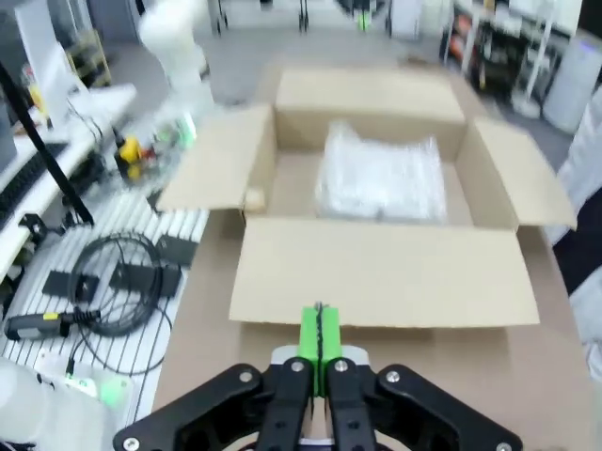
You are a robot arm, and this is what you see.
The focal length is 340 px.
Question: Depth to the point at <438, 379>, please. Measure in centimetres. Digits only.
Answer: 36.1

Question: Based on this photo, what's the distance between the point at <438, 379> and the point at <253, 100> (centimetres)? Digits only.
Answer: 69.7

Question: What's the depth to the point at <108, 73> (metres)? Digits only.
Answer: 2.820

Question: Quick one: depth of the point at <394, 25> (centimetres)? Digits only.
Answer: 329.3

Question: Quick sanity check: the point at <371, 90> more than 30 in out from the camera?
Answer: No

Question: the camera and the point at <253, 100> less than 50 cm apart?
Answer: No

